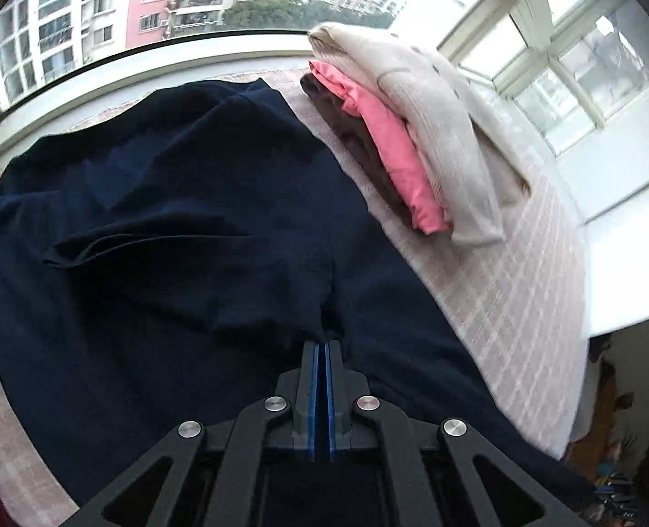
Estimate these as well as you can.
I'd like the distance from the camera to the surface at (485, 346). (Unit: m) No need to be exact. 0.24 m
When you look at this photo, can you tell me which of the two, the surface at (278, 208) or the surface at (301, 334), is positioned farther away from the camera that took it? the surface at (278, 208)
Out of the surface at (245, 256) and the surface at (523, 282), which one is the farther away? the surface at (523, 282)
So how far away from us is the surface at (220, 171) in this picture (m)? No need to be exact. 0.18 m
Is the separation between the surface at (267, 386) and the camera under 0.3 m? yes
